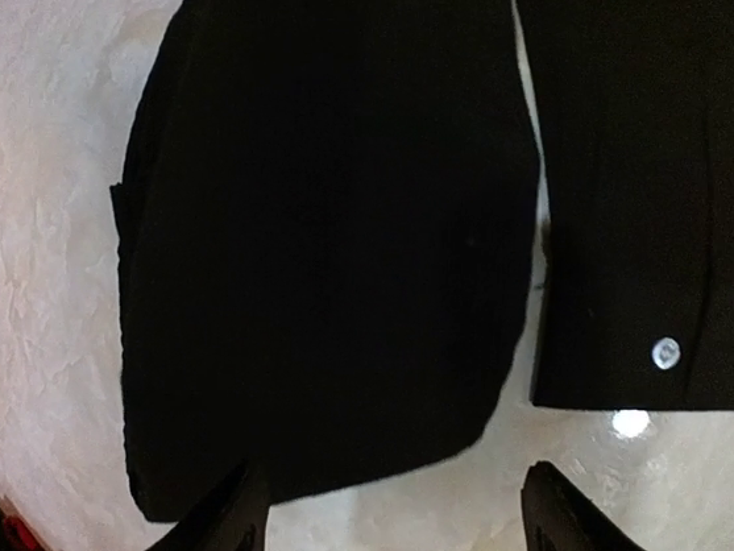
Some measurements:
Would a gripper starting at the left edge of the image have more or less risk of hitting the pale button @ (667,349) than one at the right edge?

less

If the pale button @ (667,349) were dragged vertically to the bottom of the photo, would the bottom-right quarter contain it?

yes

